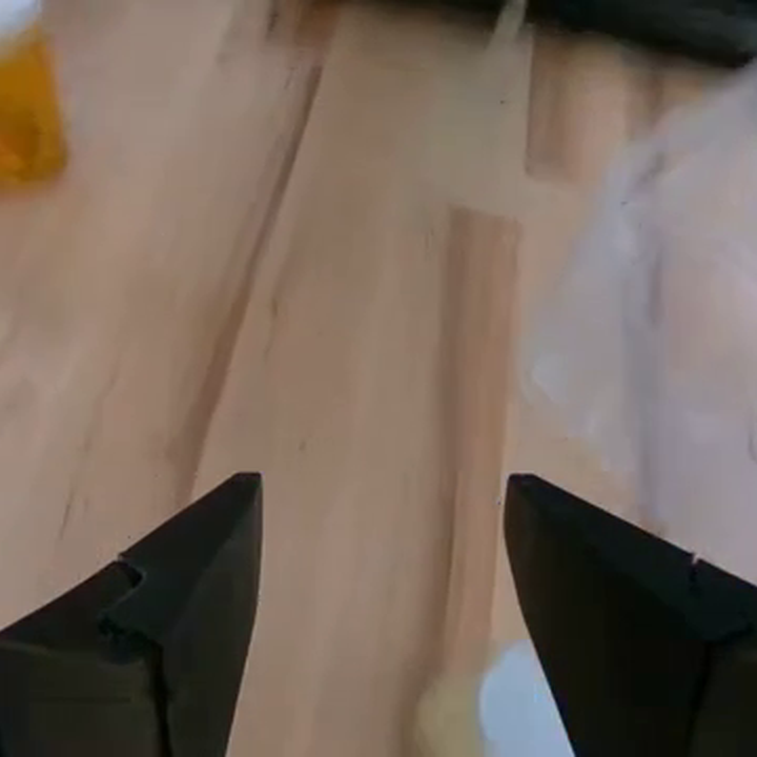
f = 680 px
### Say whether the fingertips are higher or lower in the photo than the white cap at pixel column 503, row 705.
The fingertips are higher in the photo.

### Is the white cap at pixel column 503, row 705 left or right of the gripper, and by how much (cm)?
For the white cap at pixel column 503, row 705: 3.7 centimetres right.

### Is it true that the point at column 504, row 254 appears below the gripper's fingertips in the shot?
No.

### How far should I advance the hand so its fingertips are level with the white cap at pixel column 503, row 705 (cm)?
Roughly 4.7 centimetres.

